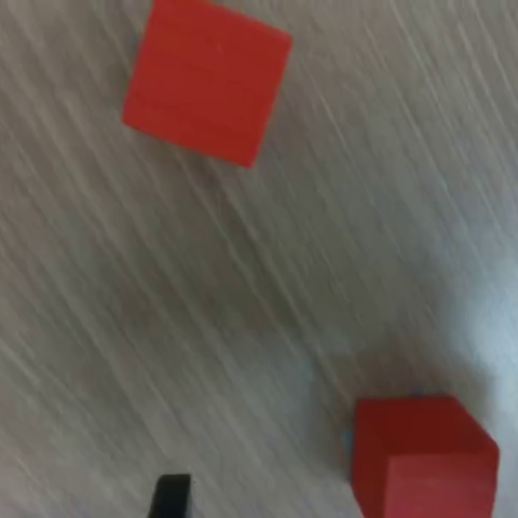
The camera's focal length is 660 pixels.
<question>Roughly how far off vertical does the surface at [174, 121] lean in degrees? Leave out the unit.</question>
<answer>81</answer>
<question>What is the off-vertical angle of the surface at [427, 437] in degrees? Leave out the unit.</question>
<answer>1</answer>
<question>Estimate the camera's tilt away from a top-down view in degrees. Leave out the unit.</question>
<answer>16</answer>
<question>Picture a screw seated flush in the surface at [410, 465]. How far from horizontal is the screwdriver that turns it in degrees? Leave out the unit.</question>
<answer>86</answer>
